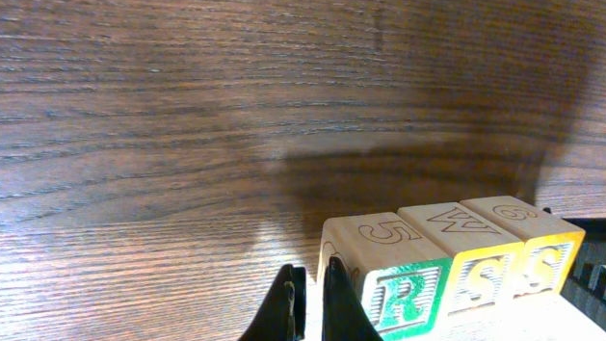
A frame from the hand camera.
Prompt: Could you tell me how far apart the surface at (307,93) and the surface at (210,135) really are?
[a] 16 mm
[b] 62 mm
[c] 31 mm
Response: [c]

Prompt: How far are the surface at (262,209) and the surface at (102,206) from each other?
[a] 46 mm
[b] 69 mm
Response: [a]

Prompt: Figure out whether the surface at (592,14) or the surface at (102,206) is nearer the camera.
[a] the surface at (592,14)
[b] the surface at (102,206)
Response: [b]

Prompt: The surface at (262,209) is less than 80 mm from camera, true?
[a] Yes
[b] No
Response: [b]

